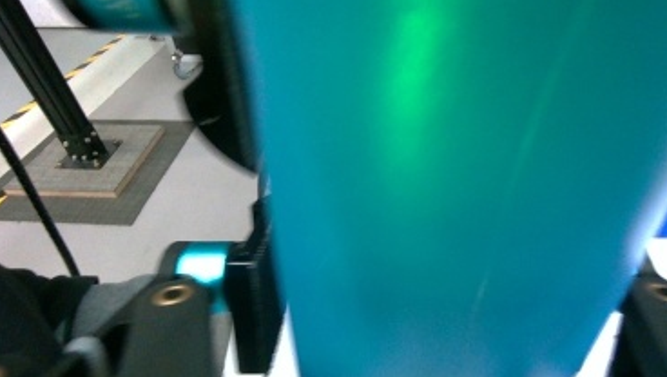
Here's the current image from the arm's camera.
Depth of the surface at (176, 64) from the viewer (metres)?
2.48 metres
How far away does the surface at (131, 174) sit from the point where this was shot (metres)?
1.70 metres
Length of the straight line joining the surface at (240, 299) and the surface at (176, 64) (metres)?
2.69 metres
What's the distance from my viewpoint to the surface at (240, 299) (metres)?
0.09 metres
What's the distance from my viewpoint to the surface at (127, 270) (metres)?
1.31 metres
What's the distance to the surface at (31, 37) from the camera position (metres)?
1.49 metres
